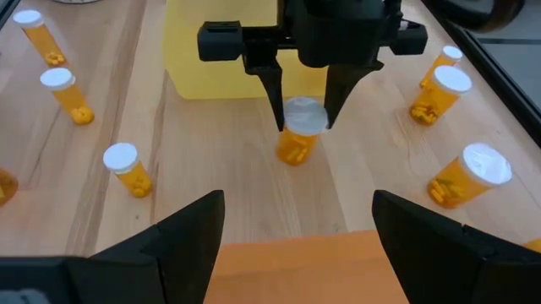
- How far must I translate sideways so my jaws align with the small amber medicine bottle at (305, 113) (mm)? Just the number. Positive means right.
= 21
- remaining fingertip advance to the small amber medicine bottle at (305, 113) (mm)? Just the number.
= 164
